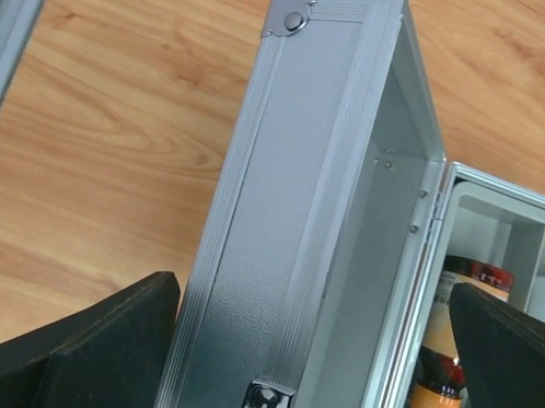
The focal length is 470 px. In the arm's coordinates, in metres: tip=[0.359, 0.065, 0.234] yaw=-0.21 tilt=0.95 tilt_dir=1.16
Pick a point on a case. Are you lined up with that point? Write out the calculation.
Case: at (293, 257)
Where the gripper would land if lowered straight down: (311, 283)
Error right in the picture ≈ -0.009 m
Error up in the picture ≈ 0.008 m
Picture right, in the arm's axes = (cos(yaw), sin(yaw)) = (cos(-0.21), sin(-0.21)) = (0.978, -0.208)
Picture up, in the arm's axes = (-sin(yaw), cos(yaw)) = (0.208, 0.978)
Move = error right * picture right + error up * picture up = -0.009 * (0.978, -0.208) + 0.008 * (0.208, 0.978) = (-0.007, 0.010) m
Goal = tip + move = (0.359, 0.065) + (-0.007, 0.010) = (0.352, 0.075) m
Length of the move = sqrt((-0.007)^2 + 0.010^2) = 0.012 m
Lined up (within 0.02 m)? 0.012 < 0.02, so yes
